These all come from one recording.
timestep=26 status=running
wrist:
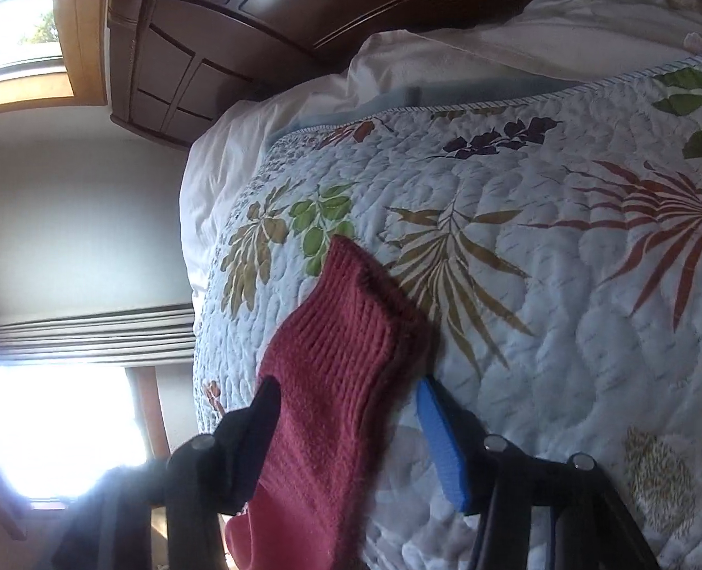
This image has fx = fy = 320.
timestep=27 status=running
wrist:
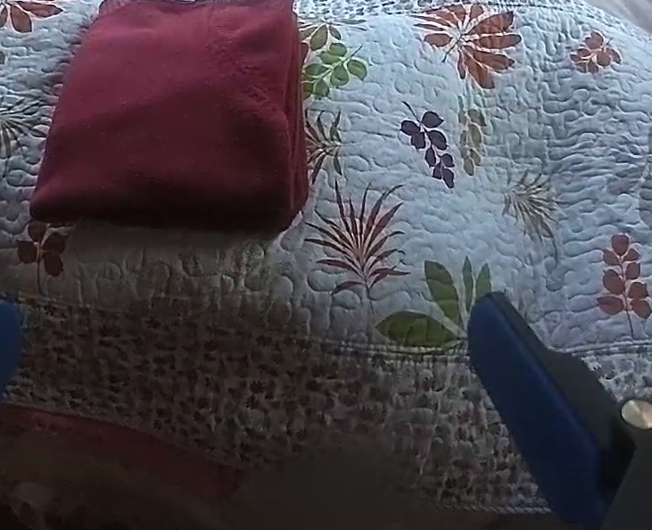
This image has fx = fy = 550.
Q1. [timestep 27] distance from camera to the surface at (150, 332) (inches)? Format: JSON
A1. {"result_in": 19.1}

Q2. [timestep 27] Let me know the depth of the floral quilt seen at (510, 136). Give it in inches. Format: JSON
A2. {"result_in": 24.9}

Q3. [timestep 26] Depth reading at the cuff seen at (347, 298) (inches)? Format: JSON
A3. {"result_in": 5.9}

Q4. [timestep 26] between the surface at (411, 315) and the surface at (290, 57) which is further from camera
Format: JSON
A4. {"result": "surface at (290, 57)"}

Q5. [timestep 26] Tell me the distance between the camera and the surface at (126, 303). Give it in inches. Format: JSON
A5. {"result_in": 57.4}

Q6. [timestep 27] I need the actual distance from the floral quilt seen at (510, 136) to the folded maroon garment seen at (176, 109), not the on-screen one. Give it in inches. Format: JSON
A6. {"result_in": 15.9}

